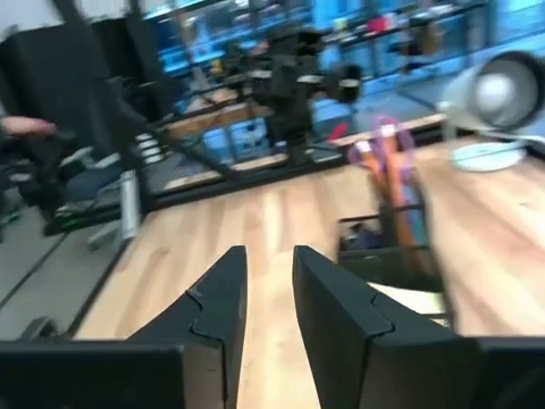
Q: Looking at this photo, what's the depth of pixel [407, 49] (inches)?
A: Maybe 145.8in.
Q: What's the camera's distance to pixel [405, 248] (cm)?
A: That's 43.1cm.
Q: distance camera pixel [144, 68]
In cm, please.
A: Roughly 286.0cm from the viewpoint.
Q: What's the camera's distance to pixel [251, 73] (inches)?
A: Estimated at 22.7in.
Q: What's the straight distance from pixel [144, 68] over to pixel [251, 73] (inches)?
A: Estimated: 103.8in.
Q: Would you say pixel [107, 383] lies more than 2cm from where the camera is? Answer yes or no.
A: Yes
